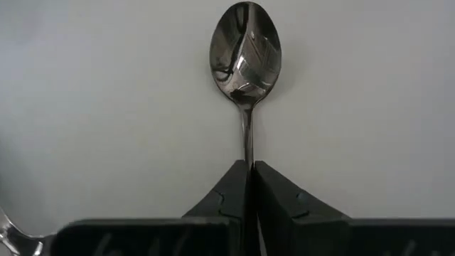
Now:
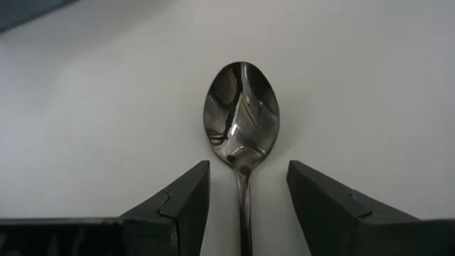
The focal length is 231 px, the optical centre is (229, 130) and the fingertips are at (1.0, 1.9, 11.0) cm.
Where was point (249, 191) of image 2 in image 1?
[251, 126]
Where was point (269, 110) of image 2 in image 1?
[273, 45]
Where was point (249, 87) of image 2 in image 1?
[254, 23]
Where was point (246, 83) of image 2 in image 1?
[252, 19]
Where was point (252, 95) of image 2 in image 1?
[257, 30]
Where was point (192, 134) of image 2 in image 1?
[196, 69]
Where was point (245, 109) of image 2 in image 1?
[251, 43]
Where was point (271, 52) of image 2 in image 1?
out of view
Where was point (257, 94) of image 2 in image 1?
[261, 30]
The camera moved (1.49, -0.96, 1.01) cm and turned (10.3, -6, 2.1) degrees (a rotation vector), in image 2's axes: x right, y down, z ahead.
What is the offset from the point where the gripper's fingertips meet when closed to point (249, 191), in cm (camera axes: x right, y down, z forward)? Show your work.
Same point in image 1: (251, 126)
Lens distortion: small
Corrected for the turn = (251, 126) rotated by (-10.3, 6, -2.1) degrees = (277, 167)
Disparity in x = 277 - 249 = 28 px
Pixels from centre = 277 - 229 = 48 px
Depth = (focal length × move right - pixels from centre × move ahead) / disparity = (231 × 1.49 - 48 × 1.01) / 28 = (344.19 - 48.48) / 28 = 295.71 / 28 = 10.6 cm
Right of the camera = (x - centre x) × depth / focal length = (249 - 229) × 10.6 / 231 = 0.9 cm
Down from the camera = (y - centre y) × depth / focal length = (191 - 130) × 10.6 / 231 = 2.8 cm
Offset = (right, down, depth) - fingertips = (0.9, 2.8, 10.6) - (1.0, 1.9, 11.0) = (-0.1, 0.9, -0.4) cm
Between the fingers? yes
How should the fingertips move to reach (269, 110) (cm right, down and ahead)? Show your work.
Same point in image 1: (273, 45)
Lens distortion: small
Corrected for the turn = (273, 45) rotated by (-10.3, 6, -2.1) degrees = (294, 86)
Disparity in x = 294 - 269 = 25 px
Pixels from centre = 294 - 229 = 65 px
Depth = (focal length × move right - pixels from centre × move ahead) / disparity = (231 × 1.49 - 65 × 1.01) / 25 = (344.19 - 65.65) / 25 = 278.54 / 25 = 11.1 cm
Right of the camera = (x - centre x) × depth / focal length = (269 - 229) × 11.1 / 231 = 1.9 cm
Down from the camera = (y - centre y) × depth / focal length = (110 - 130) × 11.1 / 231 = -1.0 cm
Offset = (right, down, depth) - fingertips = (1.9, -1.0, 11.1) - (1.0, 1.9, 11.0) = (0.9, -2.9, 0.1) cm
Between the fingers? no
